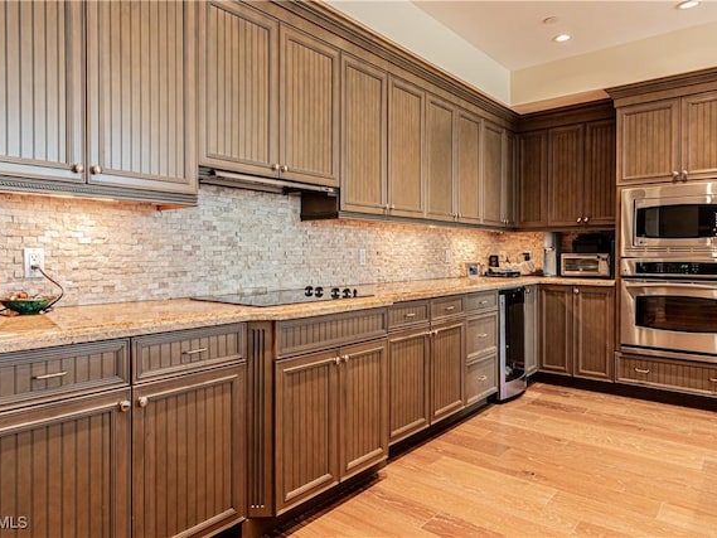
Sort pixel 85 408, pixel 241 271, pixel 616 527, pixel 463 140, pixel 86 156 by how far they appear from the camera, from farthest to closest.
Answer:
1. pixel 463 140
2. pixel 241 271
3. pixel 616 527
4. pixel 86 156
5. pixel 85 408

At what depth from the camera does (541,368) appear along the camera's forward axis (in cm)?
473

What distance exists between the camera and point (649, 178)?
13.6 feet

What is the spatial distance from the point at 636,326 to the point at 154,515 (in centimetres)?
392

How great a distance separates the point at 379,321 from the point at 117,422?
1.36 m

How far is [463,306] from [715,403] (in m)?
2.21

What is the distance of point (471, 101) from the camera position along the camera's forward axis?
4.29 meters

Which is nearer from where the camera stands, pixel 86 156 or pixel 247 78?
pixel 86 156

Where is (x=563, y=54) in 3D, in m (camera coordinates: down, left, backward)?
(-1.86, -1.78, -4.34)

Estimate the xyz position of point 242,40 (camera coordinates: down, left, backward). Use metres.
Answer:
(-1.09, 0.56, -2.36)

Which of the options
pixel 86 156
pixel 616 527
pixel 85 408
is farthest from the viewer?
pixel 616 527

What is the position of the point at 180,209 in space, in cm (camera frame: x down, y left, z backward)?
(-30, 90, -248)

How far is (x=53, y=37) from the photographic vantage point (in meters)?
1.70

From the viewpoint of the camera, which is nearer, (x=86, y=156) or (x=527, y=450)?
(x=86, y=156)

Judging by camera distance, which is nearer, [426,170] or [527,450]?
[527,450]

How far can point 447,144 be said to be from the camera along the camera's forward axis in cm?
399

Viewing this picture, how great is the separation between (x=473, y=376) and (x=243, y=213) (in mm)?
2029

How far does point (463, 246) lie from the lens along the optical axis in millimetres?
4829

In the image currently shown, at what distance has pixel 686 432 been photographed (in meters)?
3.42

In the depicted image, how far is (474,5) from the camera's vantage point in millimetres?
3481

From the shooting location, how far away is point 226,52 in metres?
2.28

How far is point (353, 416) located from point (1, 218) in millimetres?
1731

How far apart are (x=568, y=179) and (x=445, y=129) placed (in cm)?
161
